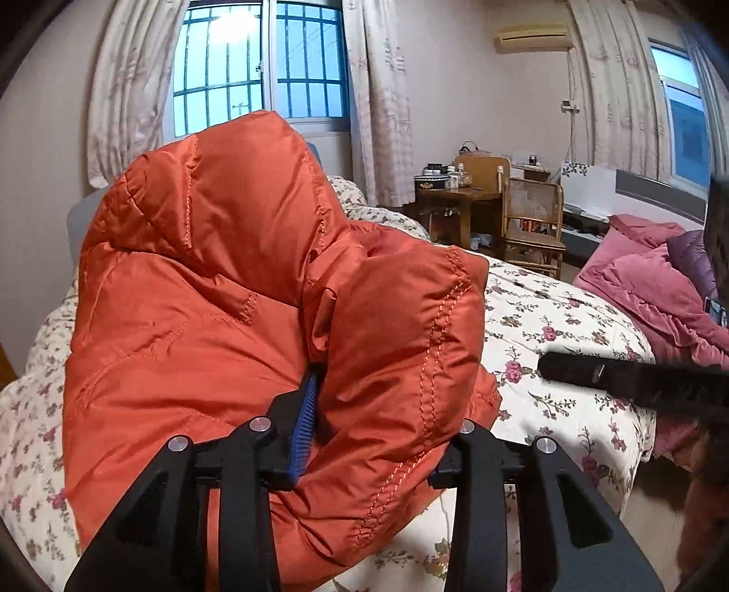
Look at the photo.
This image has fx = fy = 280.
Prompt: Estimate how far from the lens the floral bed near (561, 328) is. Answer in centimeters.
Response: 28.0

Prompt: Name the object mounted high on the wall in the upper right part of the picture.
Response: It is an air conditioner unit.

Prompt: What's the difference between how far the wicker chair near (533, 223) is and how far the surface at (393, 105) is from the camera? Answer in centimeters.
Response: 34.2

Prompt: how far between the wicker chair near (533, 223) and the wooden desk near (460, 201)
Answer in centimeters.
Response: 56.6

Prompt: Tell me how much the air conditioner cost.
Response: Can't tell from the photo.

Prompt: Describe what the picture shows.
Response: A black gripper holds a puffy red-orange fabric item over a flower-patterned bed in a bedroom with curtained windows, a desk and a chair.

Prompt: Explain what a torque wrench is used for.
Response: A torque wrench is used to tighten bolts or nuts to a specific torque.

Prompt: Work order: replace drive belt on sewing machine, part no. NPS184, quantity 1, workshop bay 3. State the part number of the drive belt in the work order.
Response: The drive belt's part number is NPS184.

